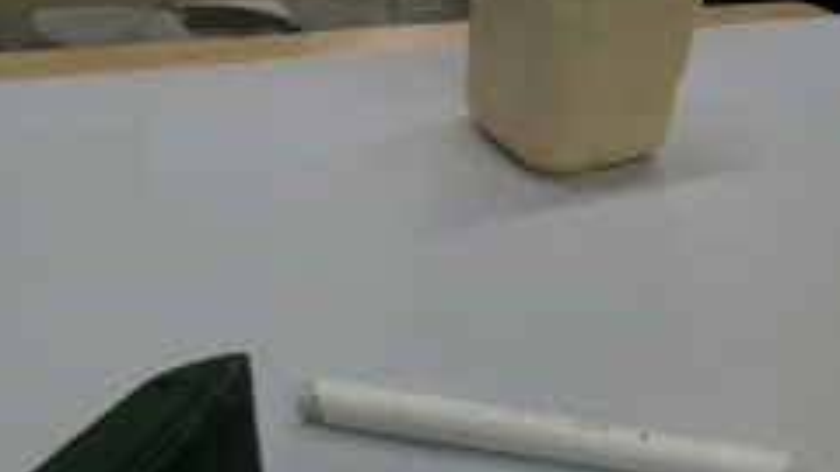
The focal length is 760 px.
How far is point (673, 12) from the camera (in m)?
0.32
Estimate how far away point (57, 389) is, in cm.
22.2
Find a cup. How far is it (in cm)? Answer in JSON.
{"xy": [582, 33], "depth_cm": 30.1}
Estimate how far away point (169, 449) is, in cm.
7.3
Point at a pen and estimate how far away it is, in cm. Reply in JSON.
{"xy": [551, 435], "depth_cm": 21.6}
